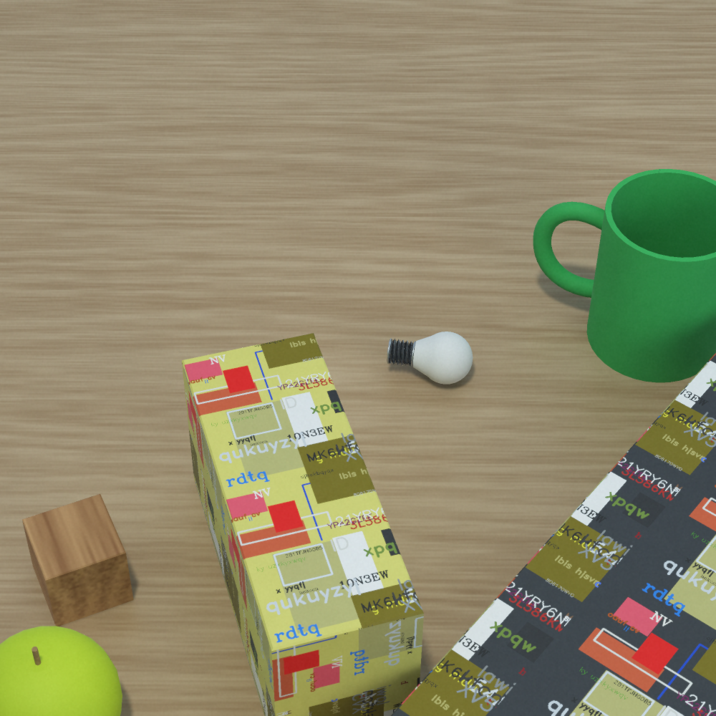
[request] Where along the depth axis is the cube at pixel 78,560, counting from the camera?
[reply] 73.4 cm.
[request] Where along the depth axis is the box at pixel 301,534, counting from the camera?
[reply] 68.3 cm.
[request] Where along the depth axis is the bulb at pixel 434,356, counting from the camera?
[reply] 84.4 cm.
